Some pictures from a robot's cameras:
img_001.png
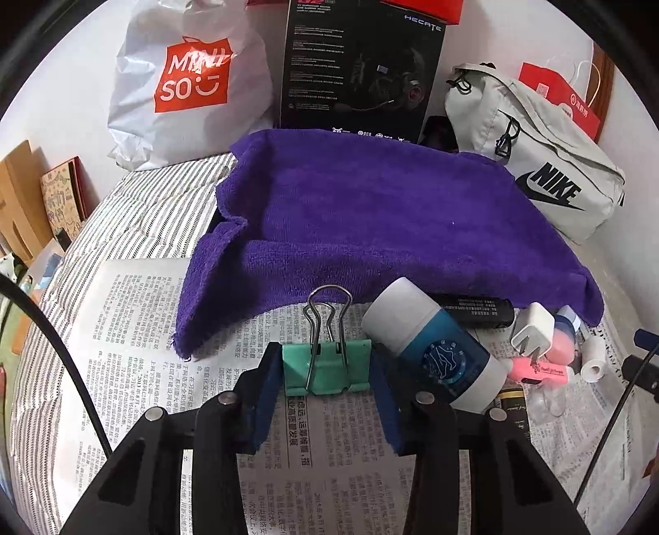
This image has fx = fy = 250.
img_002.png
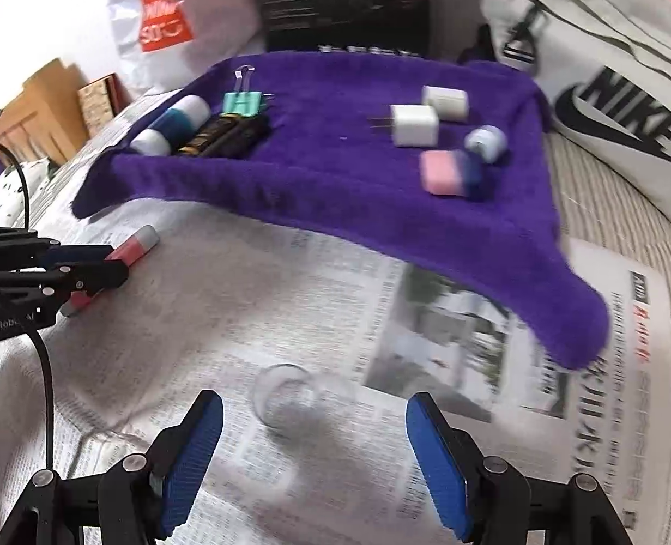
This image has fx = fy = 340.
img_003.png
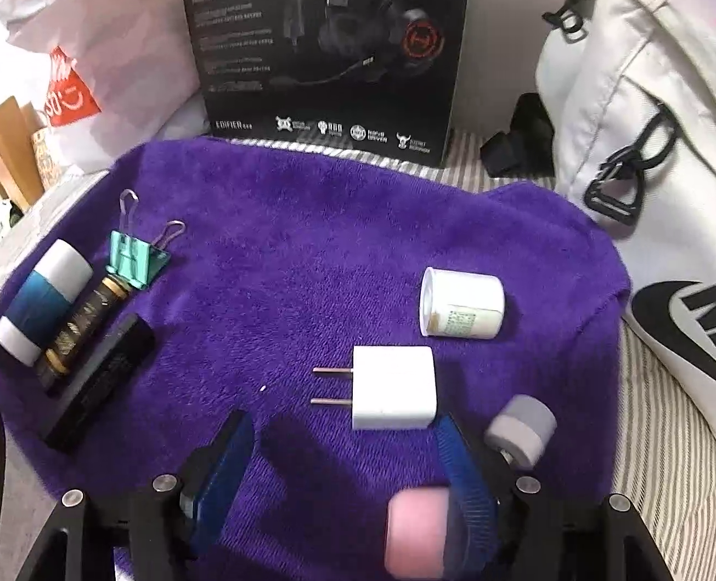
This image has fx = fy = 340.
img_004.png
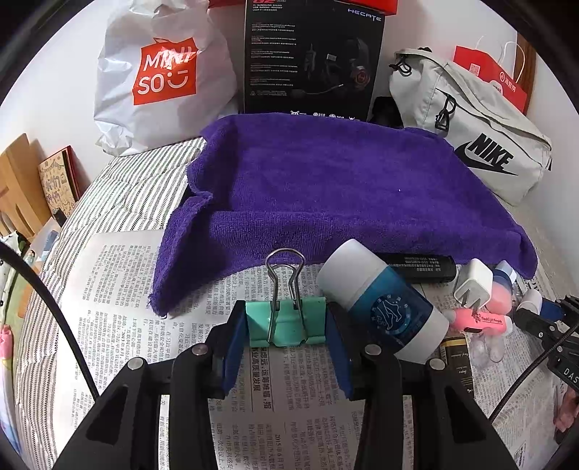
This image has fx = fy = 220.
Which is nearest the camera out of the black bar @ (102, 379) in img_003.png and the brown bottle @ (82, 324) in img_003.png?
The black bar is in front.
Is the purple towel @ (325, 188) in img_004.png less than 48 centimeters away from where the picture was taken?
yes
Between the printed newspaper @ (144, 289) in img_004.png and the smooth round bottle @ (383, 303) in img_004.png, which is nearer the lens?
The smooth round bottle, it seems.
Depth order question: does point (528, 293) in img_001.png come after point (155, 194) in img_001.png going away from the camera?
no
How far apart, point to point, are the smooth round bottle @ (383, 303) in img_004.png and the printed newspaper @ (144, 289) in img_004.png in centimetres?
roughly 14.5 centimeters
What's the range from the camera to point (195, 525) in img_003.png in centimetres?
That's 5.6 centimeters.
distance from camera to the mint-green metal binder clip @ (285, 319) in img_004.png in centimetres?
Roughly 11.0 centimeters from the viewpoint.
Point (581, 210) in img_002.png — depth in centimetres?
It's roughly 18.8 centimeters from the lens.
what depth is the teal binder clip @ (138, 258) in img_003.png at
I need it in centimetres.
16.0 centimeters from the camera.
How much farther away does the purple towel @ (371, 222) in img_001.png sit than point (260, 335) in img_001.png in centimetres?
That's about 6.4 centimeters.
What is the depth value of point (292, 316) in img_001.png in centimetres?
Roughly 14.0 centimeters from the viewpoint.
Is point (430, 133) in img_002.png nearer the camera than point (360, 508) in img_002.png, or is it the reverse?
Point (360, 508) in img_002.png, by the look of it.
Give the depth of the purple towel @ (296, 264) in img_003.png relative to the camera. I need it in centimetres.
Estimated at 17.3 centimeters.
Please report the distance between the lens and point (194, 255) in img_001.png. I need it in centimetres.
It's 11.4 centimeters away.
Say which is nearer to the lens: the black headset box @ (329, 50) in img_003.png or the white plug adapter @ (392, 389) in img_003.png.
The closer one is the white plug adapter.
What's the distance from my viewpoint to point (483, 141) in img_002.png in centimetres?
About 19.8 centimeters.
